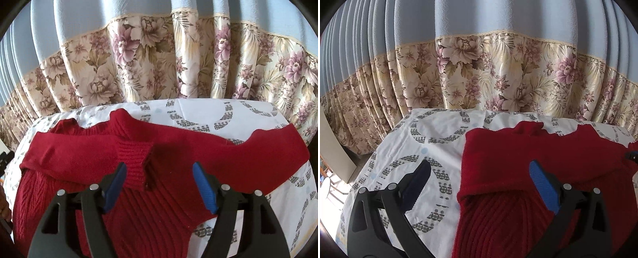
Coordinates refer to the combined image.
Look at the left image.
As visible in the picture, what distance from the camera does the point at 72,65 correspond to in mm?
311

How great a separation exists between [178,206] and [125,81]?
0.38 metres

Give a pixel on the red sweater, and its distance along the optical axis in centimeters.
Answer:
(139, 158), 16.1 centimeters

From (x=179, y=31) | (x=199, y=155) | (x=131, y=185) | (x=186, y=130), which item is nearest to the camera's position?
(x=131, y=185)

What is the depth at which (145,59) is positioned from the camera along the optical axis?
33.9cm

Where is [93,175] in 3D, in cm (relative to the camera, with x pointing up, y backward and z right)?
(-6.9, -15.6, -9.9)

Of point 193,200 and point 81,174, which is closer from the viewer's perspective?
point 193,200

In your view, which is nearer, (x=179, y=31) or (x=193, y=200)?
(x=193, y=200)

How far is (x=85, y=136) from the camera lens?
0.21m

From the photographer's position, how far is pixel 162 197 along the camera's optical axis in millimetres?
132

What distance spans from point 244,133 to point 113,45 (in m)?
0.42

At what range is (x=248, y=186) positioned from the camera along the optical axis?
0.12 metres

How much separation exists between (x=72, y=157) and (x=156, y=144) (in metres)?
0.15

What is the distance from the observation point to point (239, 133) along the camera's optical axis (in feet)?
0.67

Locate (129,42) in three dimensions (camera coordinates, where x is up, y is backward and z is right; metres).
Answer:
(0.250, -0.273, -0.084)

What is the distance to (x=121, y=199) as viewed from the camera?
134 mm

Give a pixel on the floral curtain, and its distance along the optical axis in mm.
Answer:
(159, 59), 413 mm

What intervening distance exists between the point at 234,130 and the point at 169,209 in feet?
0.62

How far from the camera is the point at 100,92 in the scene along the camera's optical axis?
0.45 metres
